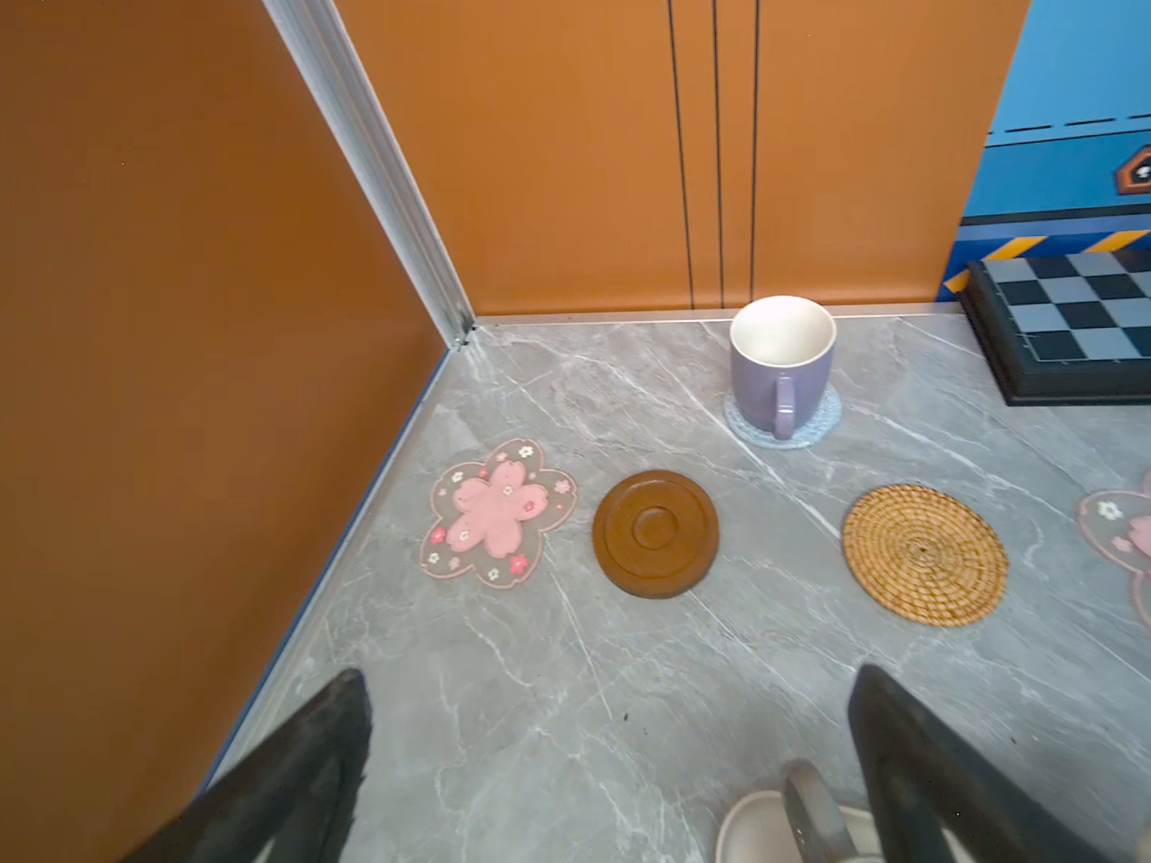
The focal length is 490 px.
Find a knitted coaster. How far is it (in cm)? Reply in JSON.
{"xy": [824, 424], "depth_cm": 46.2}
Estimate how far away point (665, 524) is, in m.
0.429
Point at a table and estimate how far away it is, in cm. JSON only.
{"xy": [685, 707], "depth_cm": 34.2}
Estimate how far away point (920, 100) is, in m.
0.440
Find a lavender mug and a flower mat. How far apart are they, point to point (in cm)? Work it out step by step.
Lavender mug: at (780, 370), depth ≈ 39.8 cm
Flower mat: at (499, 513), depth ≈ 47.4 cm
Gap in the image plane ≈ 27.2 cm
Depth gap = 47.4 − 39.8 = 7.6 cm
Total distance = √(gap in the image plane² + depth gap²) = √(27.2² + 7.6²) = 28.2 cm
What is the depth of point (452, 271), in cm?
68.1
